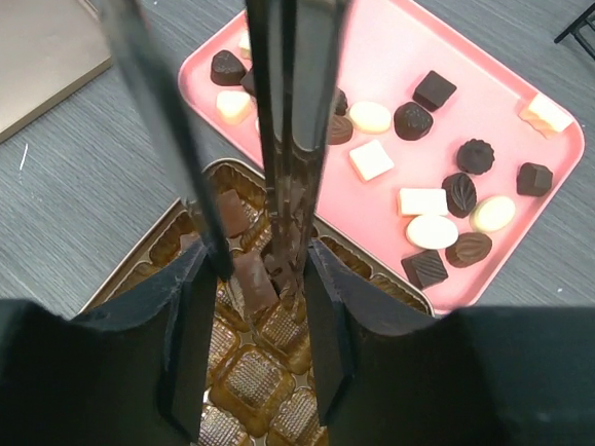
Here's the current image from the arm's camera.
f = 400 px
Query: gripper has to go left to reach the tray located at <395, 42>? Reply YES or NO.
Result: NO
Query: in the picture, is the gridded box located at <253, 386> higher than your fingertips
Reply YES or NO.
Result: NO
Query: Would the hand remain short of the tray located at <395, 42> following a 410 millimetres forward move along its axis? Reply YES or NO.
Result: NO
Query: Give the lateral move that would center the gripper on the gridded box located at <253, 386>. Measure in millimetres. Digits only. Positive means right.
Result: -7
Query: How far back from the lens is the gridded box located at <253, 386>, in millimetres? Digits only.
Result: 278
